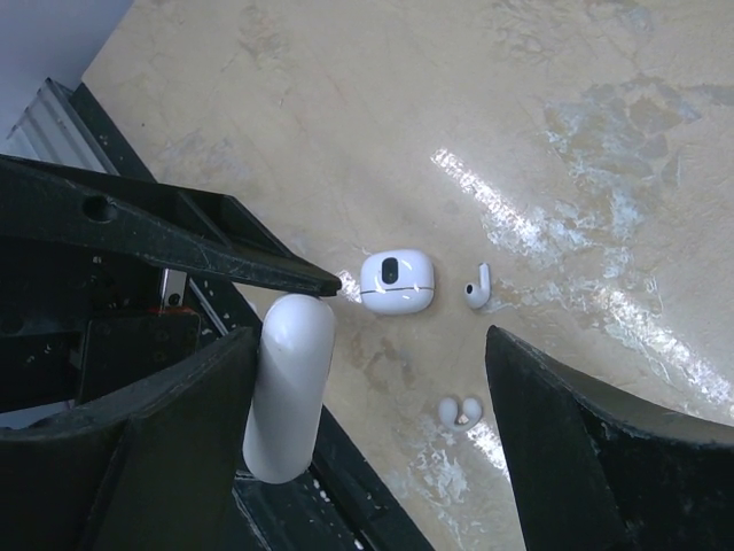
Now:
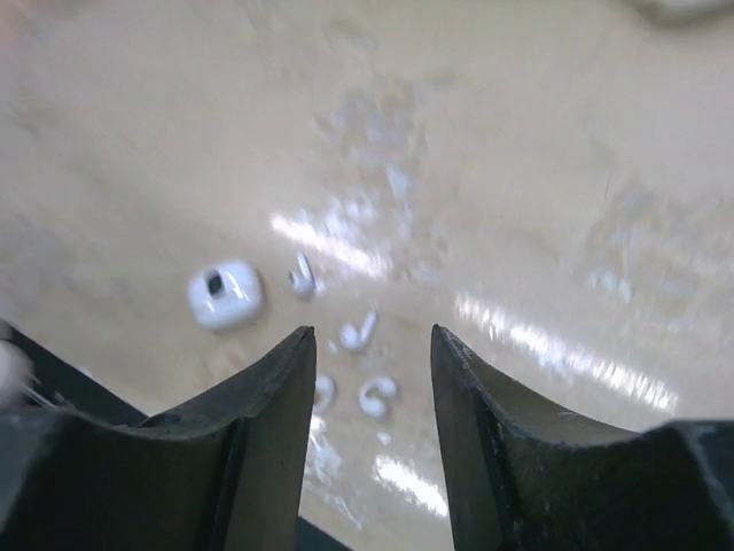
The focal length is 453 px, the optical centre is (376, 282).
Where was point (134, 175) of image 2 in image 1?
[335, 125]
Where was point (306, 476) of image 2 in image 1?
[427, 486]
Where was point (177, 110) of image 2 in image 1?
[393, 64]
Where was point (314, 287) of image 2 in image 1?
[490, 303]
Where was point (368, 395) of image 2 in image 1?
hidden
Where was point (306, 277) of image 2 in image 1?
[485, 291]
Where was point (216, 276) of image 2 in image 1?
[393, 262]
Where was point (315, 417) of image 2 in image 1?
[450, 434]
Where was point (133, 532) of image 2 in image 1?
on the gripper
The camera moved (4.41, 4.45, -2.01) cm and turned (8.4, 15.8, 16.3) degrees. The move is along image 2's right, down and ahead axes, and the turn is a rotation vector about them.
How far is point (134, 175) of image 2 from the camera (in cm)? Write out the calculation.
In image 1: (335, 125)
Lens distortion: small
Without the rotation = (335, 125) rotated by (-8.4, -15.8, -16.3) degrees = (172, 223)
Disparity in y = 223 - 175 = 48 px
Pixels from centre = 223 - 282 = -59 px
Depth = (focal length * move down - pixels from centre * move ahead) / disparity = (453 * 4.45 - (-59) * (-2.01)) / 48 = (2015.85 - 118.59) / 48 = 1897.26 / 48 = 39.5 cm
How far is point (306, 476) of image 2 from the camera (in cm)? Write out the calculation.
In image 1: (427, 486)
Lens distortion: small
Without the rotation = (427, 486) rotated by (-8.4, -15.8, -16.3) degrees = (371, 562)
Disparity in y = 562 - 476 = 86 px
Pixels from centre = 562 - 282 = 280 px
Depth = (focal length * move down - pixels from centre * move ahead) / disparity = (453 * 4.45 - 280 * (-2.01)) / 86 = (2015.85 - (-562.8)) / 86 = 2578.65 / 86 = 30.0 cm
